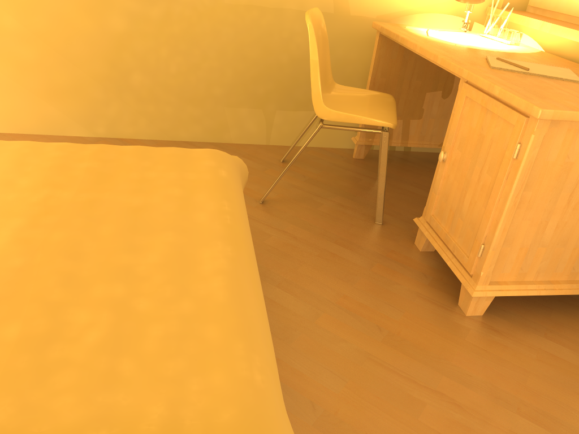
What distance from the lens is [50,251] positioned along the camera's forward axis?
1.01 m

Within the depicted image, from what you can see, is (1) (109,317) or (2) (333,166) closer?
(1) (109,317)

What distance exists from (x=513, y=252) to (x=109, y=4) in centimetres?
205

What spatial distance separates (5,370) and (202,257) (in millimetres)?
419

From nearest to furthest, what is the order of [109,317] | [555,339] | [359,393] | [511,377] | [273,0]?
[109,317]
[359,393]
[511,377]
[555,339]
[273,0]

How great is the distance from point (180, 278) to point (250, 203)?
123 centimetres

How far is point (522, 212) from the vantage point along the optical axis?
152 centimetres

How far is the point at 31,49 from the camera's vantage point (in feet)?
7.82

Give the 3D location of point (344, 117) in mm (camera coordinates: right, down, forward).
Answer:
(221, -400, 2008)

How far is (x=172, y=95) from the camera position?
2.61 m

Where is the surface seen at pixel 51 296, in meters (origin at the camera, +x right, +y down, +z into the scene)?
(-0.42, 0.14, 0.89)

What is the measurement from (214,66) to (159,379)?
82.2 inches

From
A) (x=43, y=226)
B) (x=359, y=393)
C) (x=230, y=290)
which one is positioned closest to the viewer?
(x=230, y=290)

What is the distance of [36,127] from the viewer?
2567mm

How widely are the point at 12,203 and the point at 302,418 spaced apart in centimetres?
86

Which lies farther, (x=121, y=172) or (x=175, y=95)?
(x=175, y=95)

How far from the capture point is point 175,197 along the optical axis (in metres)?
1.27

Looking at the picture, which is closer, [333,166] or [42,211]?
[42,211]

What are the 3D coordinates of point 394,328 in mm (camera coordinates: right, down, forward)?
(332, 352, 1580)

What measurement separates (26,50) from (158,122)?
69cm

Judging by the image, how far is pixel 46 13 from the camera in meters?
2.32

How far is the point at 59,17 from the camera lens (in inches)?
92.1

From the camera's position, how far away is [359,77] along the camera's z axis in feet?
8.97
